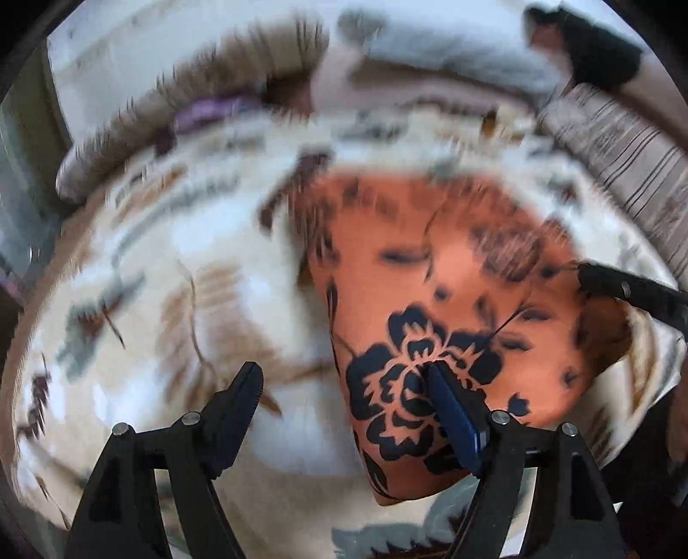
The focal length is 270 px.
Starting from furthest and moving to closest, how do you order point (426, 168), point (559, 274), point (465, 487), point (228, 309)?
point (426, 168) > point (228, 309) > point (559, 274) > point (465, 487)

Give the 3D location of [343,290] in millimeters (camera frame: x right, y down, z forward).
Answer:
(1, -2, 135)

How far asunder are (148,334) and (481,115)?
728 millimetres

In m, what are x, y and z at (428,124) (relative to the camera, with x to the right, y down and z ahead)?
(0.175, -0.350, 0.438)

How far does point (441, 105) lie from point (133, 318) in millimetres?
690

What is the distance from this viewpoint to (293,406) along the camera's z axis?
15.1 centimetres

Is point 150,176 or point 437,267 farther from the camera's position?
point 150,176

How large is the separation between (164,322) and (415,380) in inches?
7.80

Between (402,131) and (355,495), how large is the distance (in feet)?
1.700

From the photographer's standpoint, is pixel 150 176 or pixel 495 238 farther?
pixel 150 176

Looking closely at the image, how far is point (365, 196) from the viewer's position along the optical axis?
18.0cm

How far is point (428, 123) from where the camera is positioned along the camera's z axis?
44.2 cm

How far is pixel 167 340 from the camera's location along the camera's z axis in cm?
17.6

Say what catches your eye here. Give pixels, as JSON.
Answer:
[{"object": "striped cushion", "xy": [619, 150]}]

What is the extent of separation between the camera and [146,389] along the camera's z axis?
5.86 inches

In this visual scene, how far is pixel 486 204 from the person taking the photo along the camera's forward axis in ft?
0.633

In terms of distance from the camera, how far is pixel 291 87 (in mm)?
455

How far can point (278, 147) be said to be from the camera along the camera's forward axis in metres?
0.377
